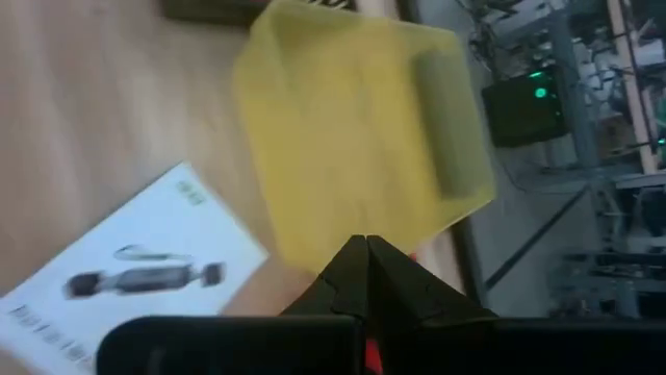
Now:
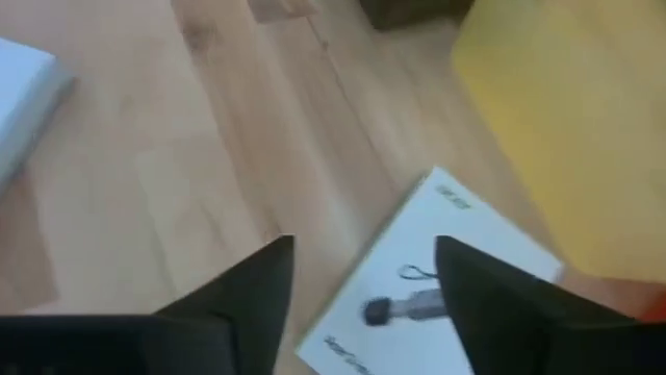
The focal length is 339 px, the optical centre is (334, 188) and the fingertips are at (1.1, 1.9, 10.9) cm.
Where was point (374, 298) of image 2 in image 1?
[82, 273]
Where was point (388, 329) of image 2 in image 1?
[93, 300]
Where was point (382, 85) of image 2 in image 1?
[153, 75]
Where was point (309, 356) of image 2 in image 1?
out of view
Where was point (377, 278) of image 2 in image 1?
[91, 255]
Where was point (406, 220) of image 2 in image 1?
[137, 206]
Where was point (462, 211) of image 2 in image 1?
[194, 206]
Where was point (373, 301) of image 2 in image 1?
[81, 276]
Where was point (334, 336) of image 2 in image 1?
[32, 306]
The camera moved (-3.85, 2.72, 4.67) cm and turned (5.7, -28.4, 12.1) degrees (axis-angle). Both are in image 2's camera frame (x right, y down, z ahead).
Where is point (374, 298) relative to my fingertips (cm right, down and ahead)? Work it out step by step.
Match in image 1: (82, 273)
Lens distortion: small
Without the rotation = (82, 273) rotated by (-5.7, 28.4, -12.1) degrees = (302, 318)
Shift in x = 302 - 374 = -72 px
Pixels from centre = 302 - 334 = -32 px
Depth = (focal length * move right - pixels from centre * move ahead) / shift = (339 * (-3.85) - (-32) * 4.67) / (-72) = (-1305.15 - (-149.44)) / (-72) = -1155.71 / (-72) = 16.1 cm
Right of the camera = (x - centre x) * depth / focal length = (374 - 334) * 16.1 / 339 = 1.9 cm
Down from the camera = (y - centre y) * depth / focal length = (298 - 188) * 16.1 / 339 = 5.2 cm
Offset = (right, down, depth) - fingertips = (1.9, 5.2, 16.1) - (1.1, 1.9, 10.9) = (0.8, 3.3, 5.2) cm
Between the fingers? no
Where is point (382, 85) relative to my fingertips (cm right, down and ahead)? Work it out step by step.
Match in image 1: (153, 75)
Lens distortion: small
Without the rotation = (153, 75) rotated by (-5.7, 28.4, -12.1) degrees = (324, 141)
Shift in x = 324 - 382 = -58 px
Pixels from centre = 324 - 334 = -10 px
Depth = (focal length * move right - pixels from centre * move ahead) / shift = (339 * (-3.85) - (-10) * 4.67) / (-58) = (-1305.15 - (-46.7)) / (-58) = -1258.45 / (-58) = 21.7 cm
Right of the camera = (x - centre x) * depth / focal length = (382 - 334) * 21.7 / 339 = 3.1 cm
Down from the camera = (y - centre y) * depth / focal length = (85 - 188) * 21.7 / 339 = -6.6 cm
Offset = (right, down, depth) - fingertips = (3.1, -6.6, 21.7) - (1.1, 1.9, 10.9) = (2.0, -8.5, 10.8) cm
Between the fingers? no
